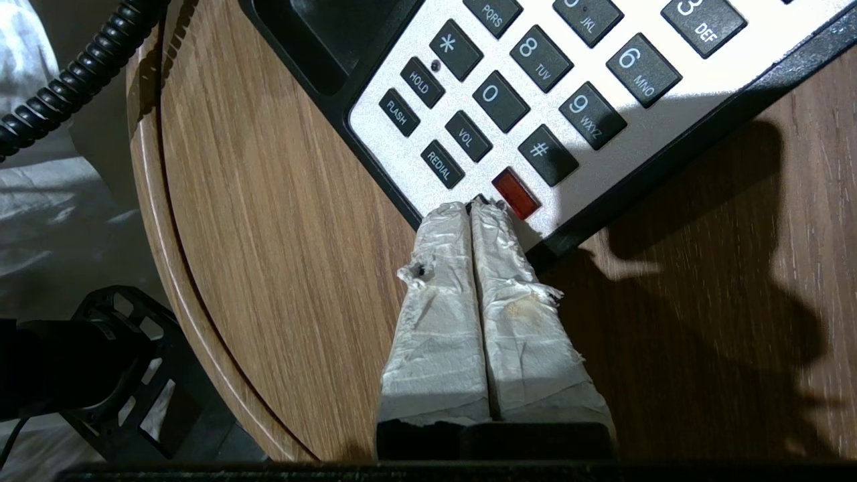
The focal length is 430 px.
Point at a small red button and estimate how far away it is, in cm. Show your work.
Position in the image: (515, 193)
Edge pixels: (500, 174), (532, 214)
Apparent size = √((532 - 500)² + (214 - 174)²) = 51 px
Physical size ≈ 1.4 cm
Distance = focal length × physical size / apparent size = 430 × 1.4 / 51 = 11.8 cm
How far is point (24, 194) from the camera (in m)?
0.384
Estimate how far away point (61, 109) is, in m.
0.204
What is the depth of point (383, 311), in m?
0.188
